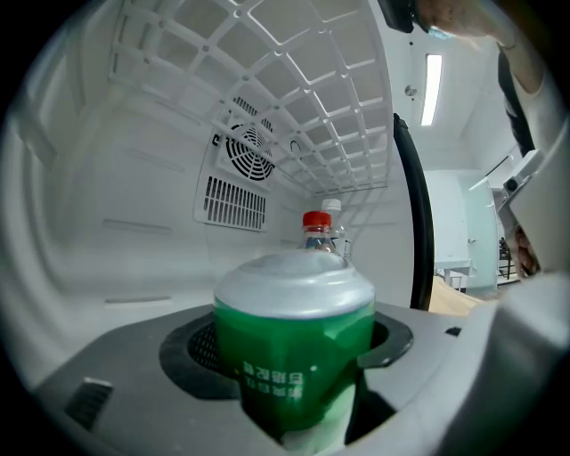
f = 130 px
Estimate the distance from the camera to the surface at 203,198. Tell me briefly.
11.7 cm or so.
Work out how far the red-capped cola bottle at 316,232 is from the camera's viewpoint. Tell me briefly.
It's 12.3 cm away.
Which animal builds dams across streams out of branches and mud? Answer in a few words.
The beaver
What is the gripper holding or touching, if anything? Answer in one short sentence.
It seems to be holding a green container with a silver top.
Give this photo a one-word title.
Drinks
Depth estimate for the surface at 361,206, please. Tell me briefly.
23.1 cm, roughly.
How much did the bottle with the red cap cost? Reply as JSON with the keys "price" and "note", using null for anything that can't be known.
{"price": null, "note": "The photo doesn't show what the bottle cost."}
